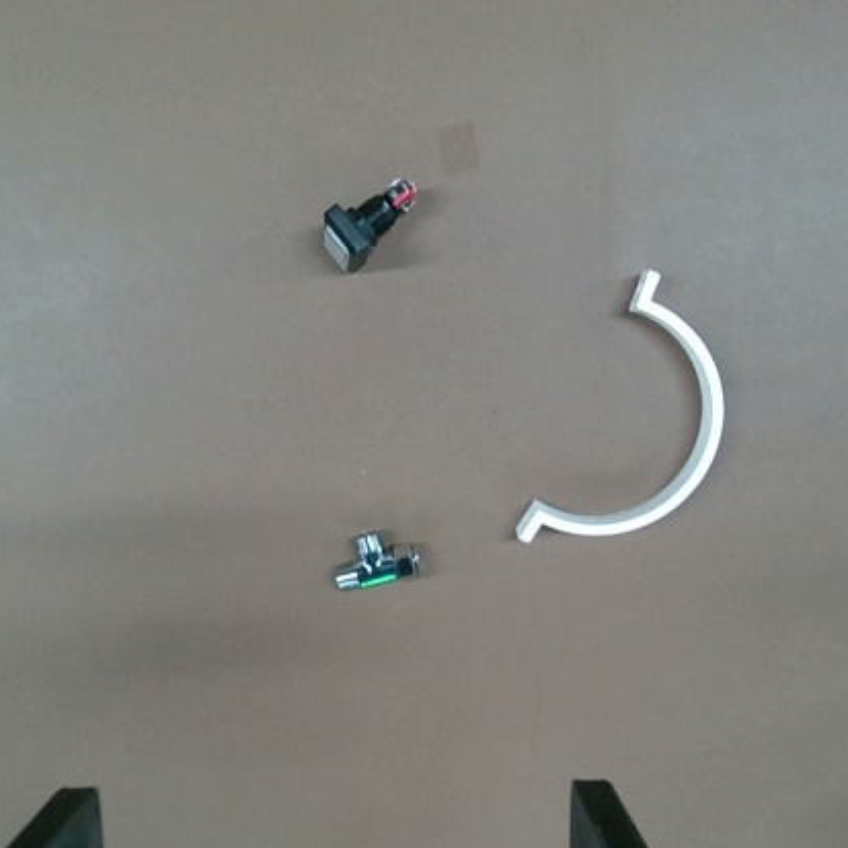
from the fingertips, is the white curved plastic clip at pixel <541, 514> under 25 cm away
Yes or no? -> No
